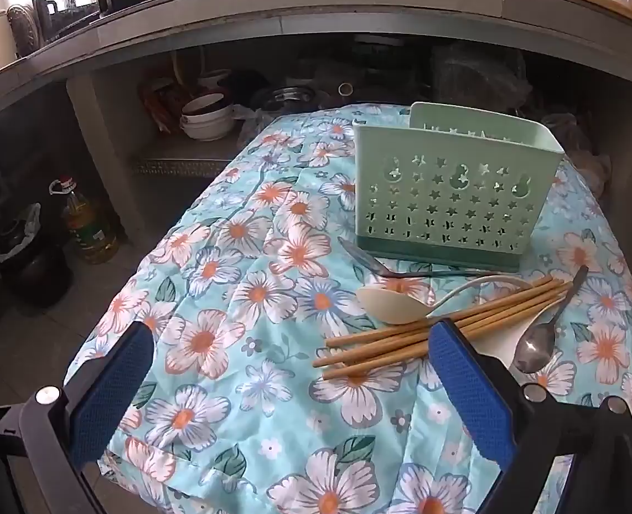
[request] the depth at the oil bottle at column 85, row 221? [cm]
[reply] 97.3 cm
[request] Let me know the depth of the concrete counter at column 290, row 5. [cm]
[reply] 43.6 cm
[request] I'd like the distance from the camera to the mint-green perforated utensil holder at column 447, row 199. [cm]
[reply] 28.3 cm
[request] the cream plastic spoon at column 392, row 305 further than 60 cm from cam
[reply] no
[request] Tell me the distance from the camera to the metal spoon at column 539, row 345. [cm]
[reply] 24.8 cm
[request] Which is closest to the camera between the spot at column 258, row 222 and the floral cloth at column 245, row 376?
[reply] the floral cloth at column 245, row 376
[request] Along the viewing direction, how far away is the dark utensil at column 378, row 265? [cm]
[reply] 31.9 cm
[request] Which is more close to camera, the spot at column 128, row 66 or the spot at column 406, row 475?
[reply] the spot at column 406, row 475
